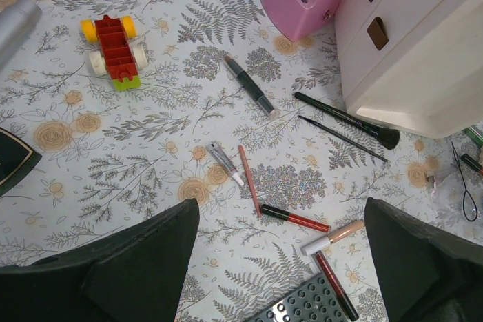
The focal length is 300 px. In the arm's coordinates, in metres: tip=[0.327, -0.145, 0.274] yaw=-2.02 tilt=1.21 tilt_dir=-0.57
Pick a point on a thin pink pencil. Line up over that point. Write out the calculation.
Thin pink pencil: at (242, 151)
Spot straight below the gripper: (225, 243)
Offset right in the image ≈ 0.015 m
Offset up in the image ≈ 0.128 m
Image right, in the arm's axes = (cos(yaw), sin(yaw)) = (cos(-2.02), sin(-2.02)) = (-0.434, -0.901)
Image up, in the arm's axes = (-sin(yaw), cos(yaw)) = (0.901, -0.434)
Move = offset right × image right + offset up × image up = 0.015 × (-0.434, -0.901) + 0.128 × (0.901, -0.434) = (0.109, -0.069) m
New position = tip + move = (0.327, -0.145) + (0.109, -0.069) = (0.436, -0.214) m
Distance to move = √(0.109² + (-0.069)²) = 0.129 m
Lined up already (within 0.02 m)? 0.129 ≥ 0.02, so no
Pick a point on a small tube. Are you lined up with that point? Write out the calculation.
Small tube: at (216, 151)
Spot straight below the gripper: (225, 243)
Offset right in the image ≈ -0.022 m
Offset up in the image ≈ 0.122 m
Image right, in the arm's axes = (cos(yaw), sin(yaw)) = (cos(-2.02), sin(-2.02)) = (-0.434, -0.901)
Image up, in the arm's axes = (-sin(yaw), cos(yaw)) = (0.901, -0.434)
Move = offset right × image right + offset up × image up = -0.022 × (-0.434, -0.901) + 0.122 × (0.901, -0.434) = (0.119, -0.033) m
New position = tip + move = (0.327, -0.145) + (0.119, -0.033) = (0.446, -0.178) m
Distance to move = √(0.119² + (-0.033)²) = 0.123 m
Lined up (within 0.02 m)? 0.123 ≥ 0.02, so no
